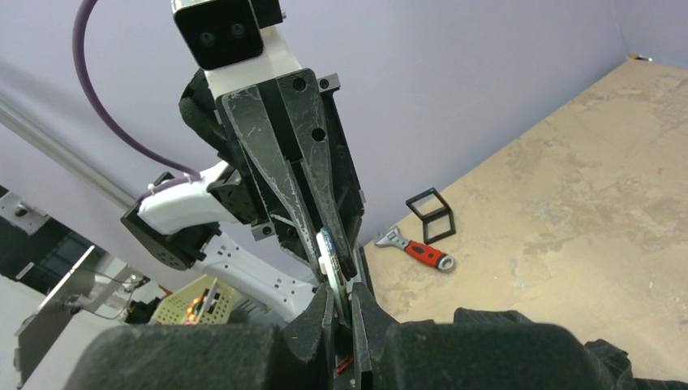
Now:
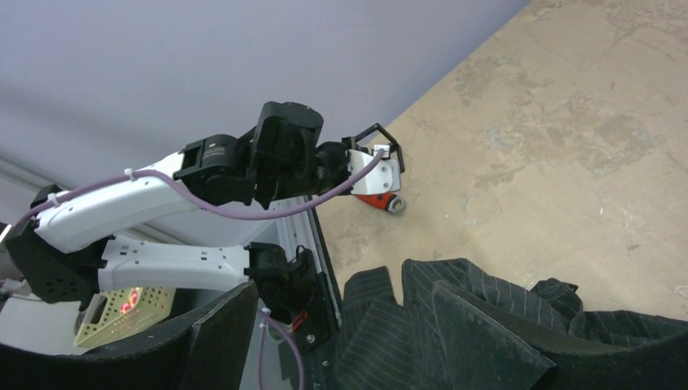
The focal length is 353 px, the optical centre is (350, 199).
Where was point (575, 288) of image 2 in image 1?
[625, 353]
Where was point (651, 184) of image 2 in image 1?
out of view
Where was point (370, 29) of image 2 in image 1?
[432, 107]
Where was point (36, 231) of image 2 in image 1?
moved
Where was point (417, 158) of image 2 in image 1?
[468, 223]
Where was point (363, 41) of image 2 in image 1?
[425, 116]
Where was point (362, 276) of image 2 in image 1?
[409, 327]
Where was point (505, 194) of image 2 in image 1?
[553, 262]
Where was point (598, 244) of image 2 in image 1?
[648, 315]
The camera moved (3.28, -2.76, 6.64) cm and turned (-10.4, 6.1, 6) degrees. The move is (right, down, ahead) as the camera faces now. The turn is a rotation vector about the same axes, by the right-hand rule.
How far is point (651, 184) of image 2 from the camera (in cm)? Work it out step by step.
In image 1: out of view, so can't triangulate
Estimated depth: about 39.4 cm
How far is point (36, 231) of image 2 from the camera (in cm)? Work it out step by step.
In image 1: it moved, so can't triangulate
Estimated depth: about 39.1 cm
